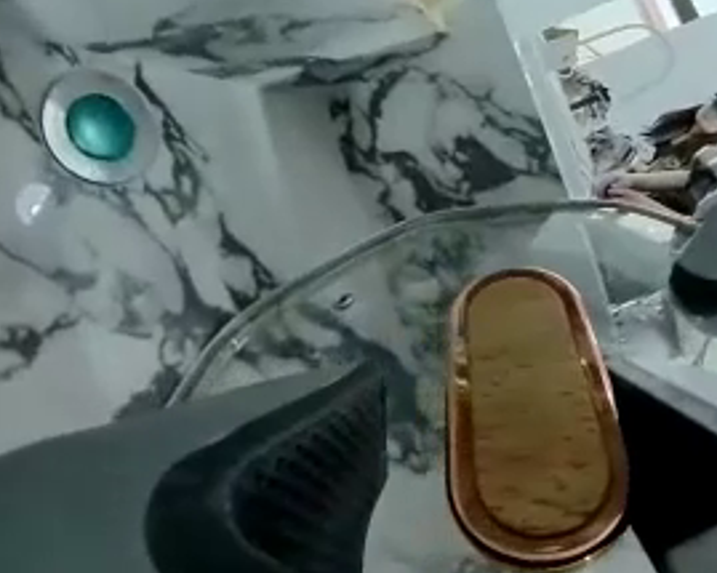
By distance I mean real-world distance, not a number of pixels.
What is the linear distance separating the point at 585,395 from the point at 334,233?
24.3 centimetres

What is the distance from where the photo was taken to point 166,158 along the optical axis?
0.703ft

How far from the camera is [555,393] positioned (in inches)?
3.78

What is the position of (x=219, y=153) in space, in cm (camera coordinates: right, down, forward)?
(-8.7, -7.7, 24.3)

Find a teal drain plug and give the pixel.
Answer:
[97,129]

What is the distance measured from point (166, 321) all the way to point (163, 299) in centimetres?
1.0

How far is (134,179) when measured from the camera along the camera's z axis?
19.9 cm

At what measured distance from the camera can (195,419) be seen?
0.283ft

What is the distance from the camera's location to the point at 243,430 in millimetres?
84

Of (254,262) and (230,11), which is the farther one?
(254,262)

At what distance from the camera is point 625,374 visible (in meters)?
0.09

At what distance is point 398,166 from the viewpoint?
316 mm

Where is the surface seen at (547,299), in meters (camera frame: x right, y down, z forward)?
(0.052, 0.006, 0.107)

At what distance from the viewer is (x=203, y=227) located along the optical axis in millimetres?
228

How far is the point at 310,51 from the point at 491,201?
6.56 inches

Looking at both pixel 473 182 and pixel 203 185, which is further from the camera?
pixel 473 182

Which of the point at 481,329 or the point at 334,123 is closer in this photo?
the point at 481,329

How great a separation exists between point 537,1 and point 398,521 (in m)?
0.57
